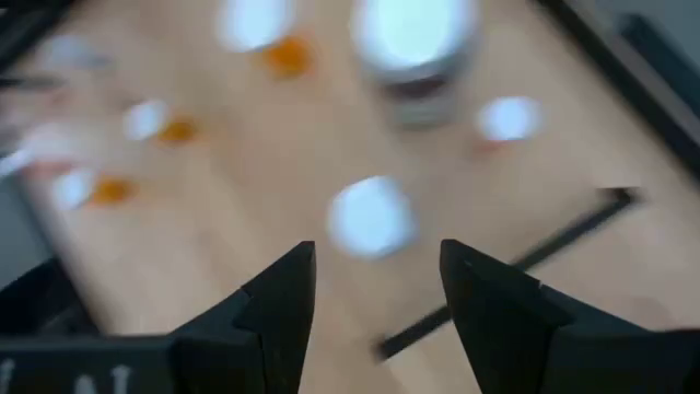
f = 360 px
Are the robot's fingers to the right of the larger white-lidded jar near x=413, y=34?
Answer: nope
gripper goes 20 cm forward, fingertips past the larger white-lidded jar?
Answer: yep
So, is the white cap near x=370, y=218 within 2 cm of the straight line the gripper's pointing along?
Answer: nope
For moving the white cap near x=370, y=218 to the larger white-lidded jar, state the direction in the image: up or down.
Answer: up
